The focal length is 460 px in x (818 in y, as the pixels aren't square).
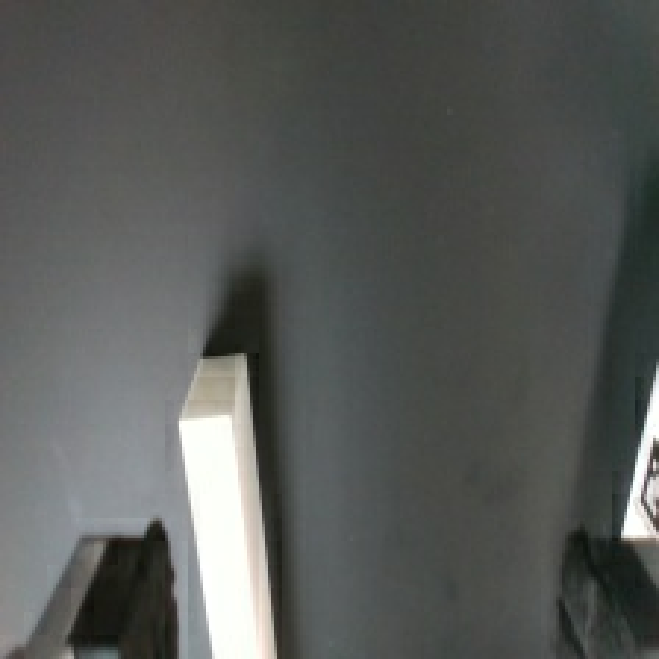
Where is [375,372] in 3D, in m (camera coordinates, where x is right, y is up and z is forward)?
(0.018, -0.012, 0.210)

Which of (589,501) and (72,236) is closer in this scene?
(72,236)

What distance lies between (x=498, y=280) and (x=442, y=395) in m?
0.038

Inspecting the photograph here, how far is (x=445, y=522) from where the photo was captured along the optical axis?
229mm

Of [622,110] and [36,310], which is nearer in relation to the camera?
[622,110]

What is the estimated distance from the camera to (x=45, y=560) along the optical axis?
0.237m

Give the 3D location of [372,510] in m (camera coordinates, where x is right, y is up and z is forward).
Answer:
(0.019, -0.051, 0.228)

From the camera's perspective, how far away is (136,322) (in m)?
0.205

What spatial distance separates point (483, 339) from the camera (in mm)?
205

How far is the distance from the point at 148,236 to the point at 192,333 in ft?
0.097

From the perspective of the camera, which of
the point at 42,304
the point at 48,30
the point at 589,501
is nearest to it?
the point at 48,30

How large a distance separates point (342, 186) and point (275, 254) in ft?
0.109

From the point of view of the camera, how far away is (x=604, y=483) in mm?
222

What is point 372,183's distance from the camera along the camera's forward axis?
18.9cm

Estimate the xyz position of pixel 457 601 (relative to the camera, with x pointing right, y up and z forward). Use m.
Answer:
(0.064, -0.081, 0.240)

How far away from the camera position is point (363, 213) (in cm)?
19.2

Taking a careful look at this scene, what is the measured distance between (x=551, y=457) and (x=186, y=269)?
0.173m

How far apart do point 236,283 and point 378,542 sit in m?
0.101

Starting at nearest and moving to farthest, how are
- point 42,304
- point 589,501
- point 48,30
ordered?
1. point 48,30
2. point 42,304
3. point 589,501

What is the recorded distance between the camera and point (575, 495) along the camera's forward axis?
223 mm

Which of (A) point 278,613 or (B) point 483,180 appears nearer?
(B) point 483,180

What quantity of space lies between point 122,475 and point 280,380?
8.3 centimetres

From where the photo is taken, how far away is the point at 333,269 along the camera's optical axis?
0.651ft
